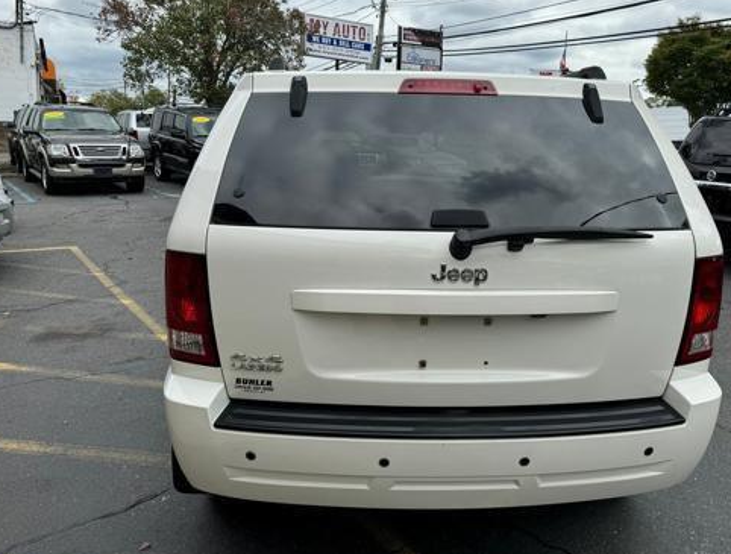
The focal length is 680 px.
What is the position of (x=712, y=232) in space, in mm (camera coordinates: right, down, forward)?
(1338, -170, 2536)

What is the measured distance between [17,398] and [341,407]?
3.28 m

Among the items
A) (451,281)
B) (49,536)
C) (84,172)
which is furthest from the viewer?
(84,172)

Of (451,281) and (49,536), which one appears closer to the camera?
(451,281)

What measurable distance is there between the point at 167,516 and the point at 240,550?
475 mm

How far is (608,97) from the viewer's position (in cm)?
271

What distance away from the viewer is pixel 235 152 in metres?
2.57

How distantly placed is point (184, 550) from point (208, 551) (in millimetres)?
108

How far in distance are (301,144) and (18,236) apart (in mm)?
10084

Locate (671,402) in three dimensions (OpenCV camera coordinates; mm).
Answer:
(1163, 479, 2502)

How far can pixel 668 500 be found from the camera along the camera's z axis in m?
3.36

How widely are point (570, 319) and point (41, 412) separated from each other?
3.61 meters

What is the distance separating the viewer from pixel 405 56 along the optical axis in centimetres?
3614

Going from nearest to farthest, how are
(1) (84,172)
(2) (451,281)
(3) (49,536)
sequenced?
(2) (451,281)
(3) (49,536)
(1) (84,172)

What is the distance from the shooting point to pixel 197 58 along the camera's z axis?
28492 millimetres

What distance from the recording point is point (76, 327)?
647cm

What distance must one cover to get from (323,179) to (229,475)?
1104 mm

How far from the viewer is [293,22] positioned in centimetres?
2998

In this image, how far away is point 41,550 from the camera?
3035mm

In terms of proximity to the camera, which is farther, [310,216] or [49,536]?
[49,536]

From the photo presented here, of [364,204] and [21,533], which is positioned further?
[21,533]

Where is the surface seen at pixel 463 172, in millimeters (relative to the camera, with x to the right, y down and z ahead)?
(365, -389, 2506)

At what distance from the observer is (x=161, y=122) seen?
788 inches
